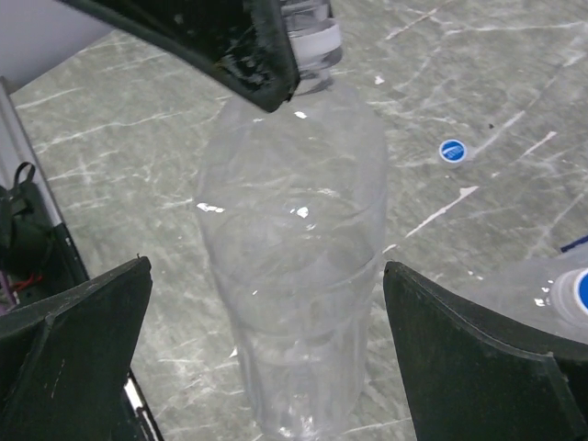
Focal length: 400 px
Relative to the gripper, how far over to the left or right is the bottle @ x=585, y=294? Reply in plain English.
Estimate: 16.4 cm right.
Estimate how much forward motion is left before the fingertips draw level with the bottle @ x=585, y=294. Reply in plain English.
2.0 cm in the pointing direction.
